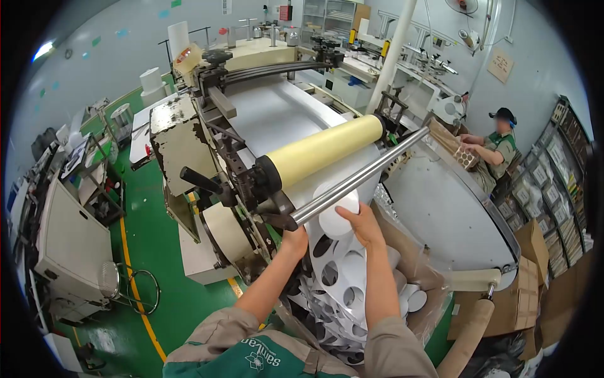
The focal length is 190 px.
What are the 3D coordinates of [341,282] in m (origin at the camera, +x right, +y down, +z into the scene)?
(0.131, 0.310, 0.594)

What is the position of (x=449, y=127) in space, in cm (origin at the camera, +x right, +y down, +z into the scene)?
(141.0, -60.2, 140.6)

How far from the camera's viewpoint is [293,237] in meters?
0.381

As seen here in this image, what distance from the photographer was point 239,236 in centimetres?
40.8

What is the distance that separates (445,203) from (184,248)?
1384 millimetres

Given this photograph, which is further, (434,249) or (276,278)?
(434,249)

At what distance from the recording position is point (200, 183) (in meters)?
0.315

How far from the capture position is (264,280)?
1.132ft

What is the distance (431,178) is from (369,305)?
1.849 ft

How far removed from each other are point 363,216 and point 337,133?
0.223 metres

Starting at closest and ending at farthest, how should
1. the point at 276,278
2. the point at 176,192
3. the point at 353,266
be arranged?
the point at 276,278 → the point at 176,192 → the point at 353,266

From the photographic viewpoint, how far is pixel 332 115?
0.650 metres

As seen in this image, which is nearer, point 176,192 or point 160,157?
point 160,157

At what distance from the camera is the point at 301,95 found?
0.701 meters

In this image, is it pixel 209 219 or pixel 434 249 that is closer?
pixel 209 219

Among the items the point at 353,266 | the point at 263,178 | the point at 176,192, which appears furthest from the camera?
the point at 353,266

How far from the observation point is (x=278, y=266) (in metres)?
0.360

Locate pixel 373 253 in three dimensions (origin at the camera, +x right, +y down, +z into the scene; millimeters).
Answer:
(145, 130, 371)

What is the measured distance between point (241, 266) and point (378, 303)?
1.458 feet

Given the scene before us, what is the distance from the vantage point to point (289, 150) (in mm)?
415

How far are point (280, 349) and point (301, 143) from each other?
410 millimetres

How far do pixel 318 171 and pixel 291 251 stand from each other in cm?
19.2

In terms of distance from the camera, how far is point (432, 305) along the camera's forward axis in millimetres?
567
